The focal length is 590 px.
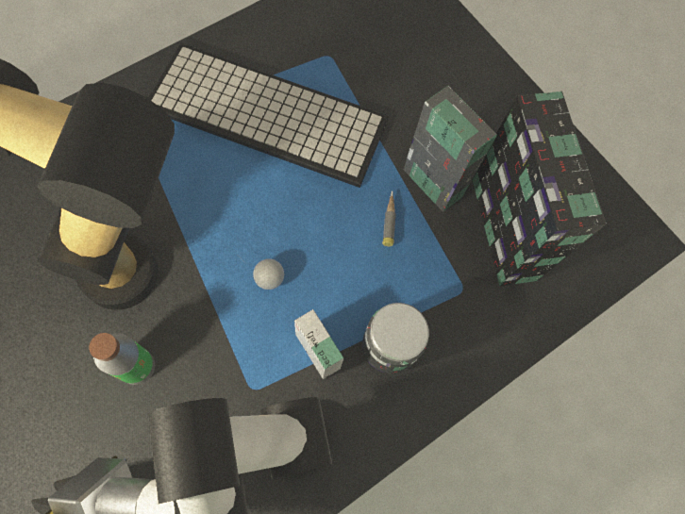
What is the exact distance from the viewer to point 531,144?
2.277 ft

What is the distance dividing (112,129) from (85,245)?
0.218 meters

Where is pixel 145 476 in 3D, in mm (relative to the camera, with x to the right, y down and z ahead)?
(-249, 278, 743)

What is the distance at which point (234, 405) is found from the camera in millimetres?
779

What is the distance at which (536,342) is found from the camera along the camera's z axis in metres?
0.831

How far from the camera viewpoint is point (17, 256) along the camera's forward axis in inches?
32.76

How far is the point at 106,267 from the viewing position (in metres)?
0.682

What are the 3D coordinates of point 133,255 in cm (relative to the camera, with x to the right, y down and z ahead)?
(-28.5, -0.3, 80.2)

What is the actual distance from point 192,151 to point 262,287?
0.254m

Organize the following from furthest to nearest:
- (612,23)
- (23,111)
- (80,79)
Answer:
(612,23) → (80,79) → (23,111)

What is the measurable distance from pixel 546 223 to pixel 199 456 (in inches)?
17.87

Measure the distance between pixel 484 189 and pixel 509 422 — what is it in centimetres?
84.2

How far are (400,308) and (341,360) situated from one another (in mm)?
98

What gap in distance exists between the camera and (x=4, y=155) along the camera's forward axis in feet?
2.122

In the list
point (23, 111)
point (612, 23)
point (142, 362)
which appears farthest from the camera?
point (612, 23)

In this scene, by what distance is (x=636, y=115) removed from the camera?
1.831m

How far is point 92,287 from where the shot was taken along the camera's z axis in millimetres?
787

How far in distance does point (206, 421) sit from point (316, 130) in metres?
0.543

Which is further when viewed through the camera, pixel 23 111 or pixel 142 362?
pixel 142 362

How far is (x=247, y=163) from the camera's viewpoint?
0.901m

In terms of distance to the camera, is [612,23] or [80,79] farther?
[612,23]

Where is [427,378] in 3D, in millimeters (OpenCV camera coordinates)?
(116, 166, 805)
